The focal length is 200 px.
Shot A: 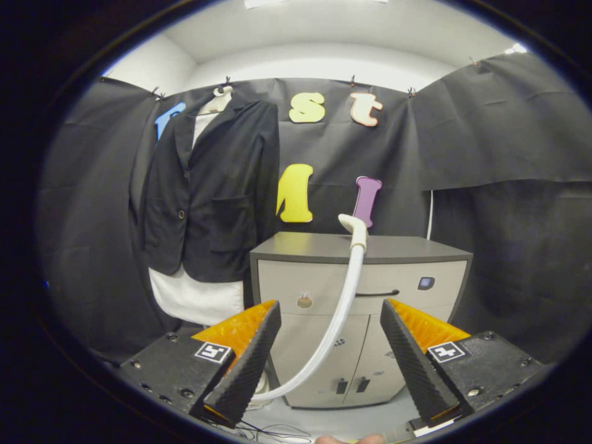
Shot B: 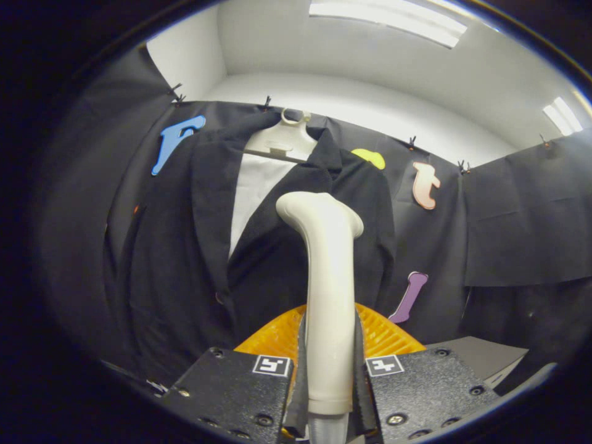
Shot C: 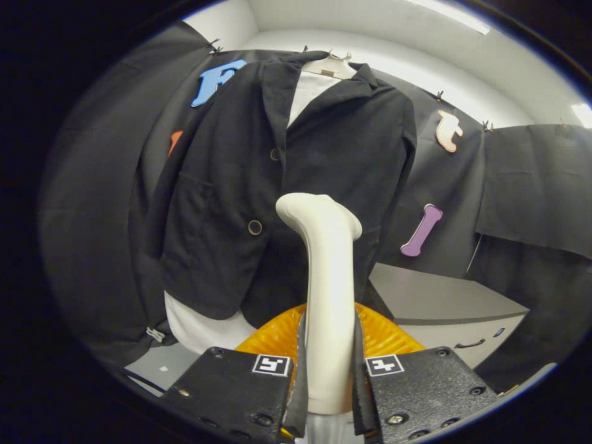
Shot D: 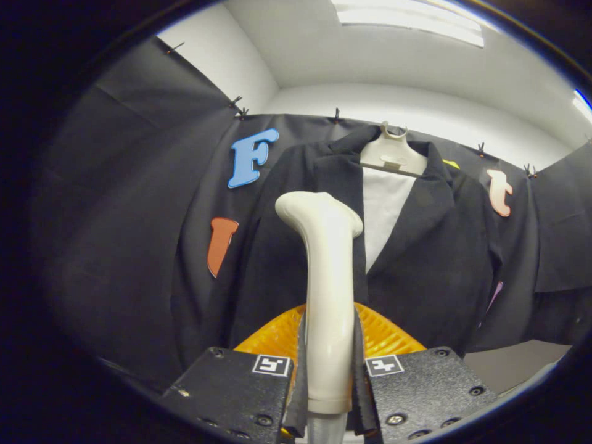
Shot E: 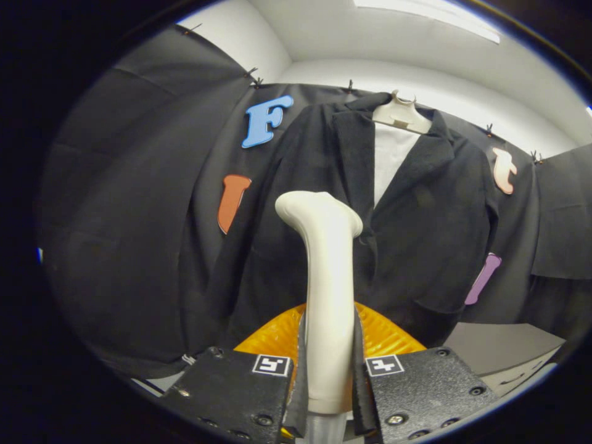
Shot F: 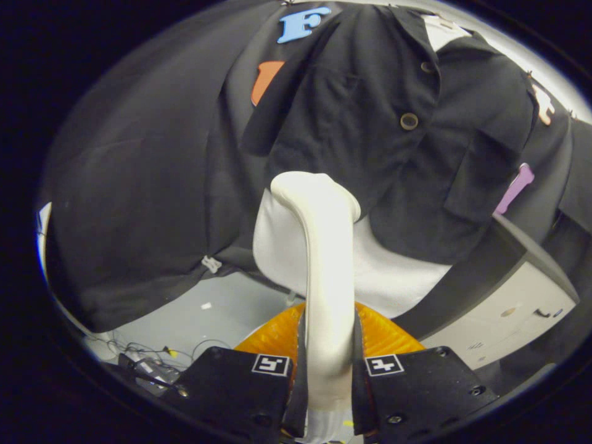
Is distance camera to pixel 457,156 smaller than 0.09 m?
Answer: No.
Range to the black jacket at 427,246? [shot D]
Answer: 0.21 m.
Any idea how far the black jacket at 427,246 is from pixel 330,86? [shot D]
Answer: 1.94 m.
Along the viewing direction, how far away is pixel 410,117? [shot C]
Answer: 0.32 m.
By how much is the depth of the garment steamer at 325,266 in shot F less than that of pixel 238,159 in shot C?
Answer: 0.17 m.
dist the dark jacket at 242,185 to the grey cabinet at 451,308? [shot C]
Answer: 0.43 m.
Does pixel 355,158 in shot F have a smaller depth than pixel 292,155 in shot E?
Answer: Yes.
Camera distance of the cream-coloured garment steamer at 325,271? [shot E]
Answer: 0.12 m.
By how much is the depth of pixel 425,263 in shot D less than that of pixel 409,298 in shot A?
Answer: 0.16 m.
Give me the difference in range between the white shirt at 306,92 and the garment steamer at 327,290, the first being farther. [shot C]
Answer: 0.19 m.
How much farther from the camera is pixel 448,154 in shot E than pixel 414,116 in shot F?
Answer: 0.05 m.
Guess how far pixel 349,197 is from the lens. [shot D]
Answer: 0.26 m.
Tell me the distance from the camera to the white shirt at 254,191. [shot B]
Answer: 0.27 m.
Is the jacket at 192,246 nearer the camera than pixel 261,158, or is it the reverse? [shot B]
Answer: The jacket at 192,246.
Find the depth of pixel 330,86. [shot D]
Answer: 1.42 m.
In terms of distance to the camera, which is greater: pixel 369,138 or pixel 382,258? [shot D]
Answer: Pixel 369,138.
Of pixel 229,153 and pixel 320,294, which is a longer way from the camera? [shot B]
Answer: Pixel 229,153.
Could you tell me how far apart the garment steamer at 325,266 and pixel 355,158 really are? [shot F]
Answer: 0.18 m.
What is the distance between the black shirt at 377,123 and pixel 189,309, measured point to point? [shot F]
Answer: 1.17 m.
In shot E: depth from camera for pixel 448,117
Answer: 0.66 m.
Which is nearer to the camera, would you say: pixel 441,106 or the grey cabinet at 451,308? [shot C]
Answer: The grey cabinet at 451,308.
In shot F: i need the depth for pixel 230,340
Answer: 0.76 m.
